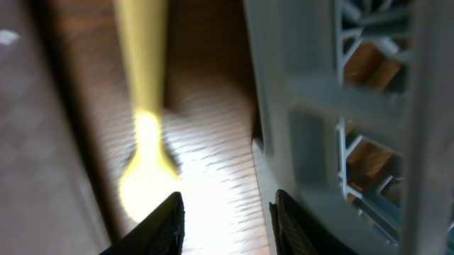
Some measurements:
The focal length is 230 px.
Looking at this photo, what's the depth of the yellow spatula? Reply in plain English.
The distance from the camera to the yellow spatula is 13.9 cm.
